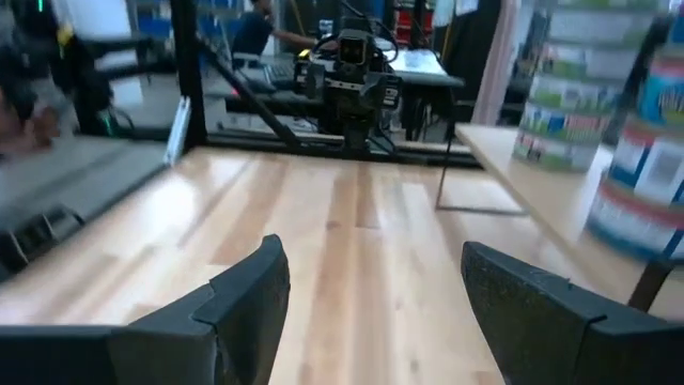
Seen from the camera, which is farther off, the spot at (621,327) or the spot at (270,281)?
The spot at (270,281)

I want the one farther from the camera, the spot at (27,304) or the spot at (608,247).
The spot at (27,304)

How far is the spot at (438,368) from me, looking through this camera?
31.2 centimeters

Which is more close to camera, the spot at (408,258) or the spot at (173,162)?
The spot at (408,258)

